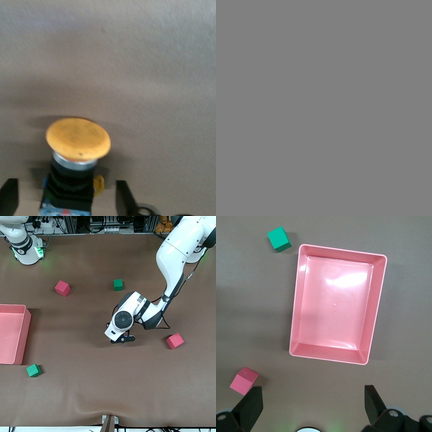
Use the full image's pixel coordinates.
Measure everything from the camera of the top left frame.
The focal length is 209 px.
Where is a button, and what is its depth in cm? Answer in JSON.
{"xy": [78, 142], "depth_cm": 11.9}
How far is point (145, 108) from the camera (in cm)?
13.6
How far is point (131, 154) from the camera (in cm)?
15.1
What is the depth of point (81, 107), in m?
0.137
